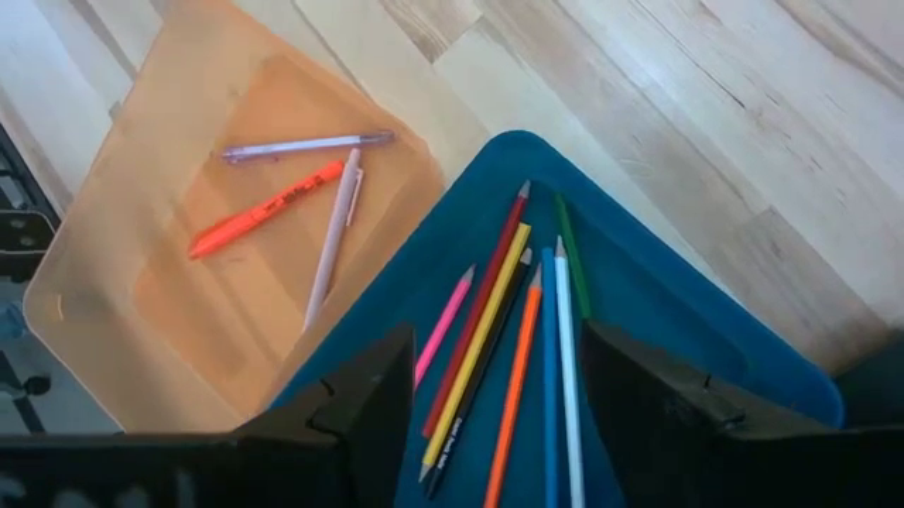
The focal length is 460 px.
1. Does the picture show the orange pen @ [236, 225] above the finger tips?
yes
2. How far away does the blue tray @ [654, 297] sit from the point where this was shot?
25.6 centimeters
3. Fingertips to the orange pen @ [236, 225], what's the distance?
27.5 centimeters
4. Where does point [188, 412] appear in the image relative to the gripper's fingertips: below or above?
below
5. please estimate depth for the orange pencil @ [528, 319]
26.7 centimeters
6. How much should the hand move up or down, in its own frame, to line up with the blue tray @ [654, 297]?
down 5.5 centimeters
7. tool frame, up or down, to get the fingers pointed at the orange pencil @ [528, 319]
down
